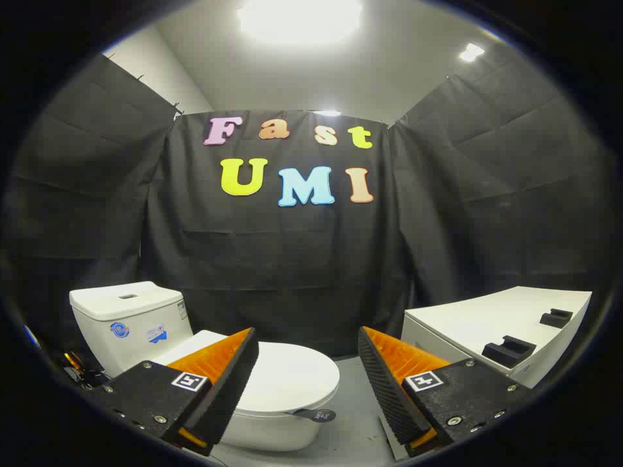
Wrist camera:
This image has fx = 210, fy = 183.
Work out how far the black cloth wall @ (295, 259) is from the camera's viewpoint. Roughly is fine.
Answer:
Estimated at 121 centimetres.
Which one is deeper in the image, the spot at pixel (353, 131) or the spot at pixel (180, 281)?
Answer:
The spot at pixel (353, 131) is the farther one.
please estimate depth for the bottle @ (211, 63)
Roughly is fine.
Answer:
I can't find the bottle in this picture.
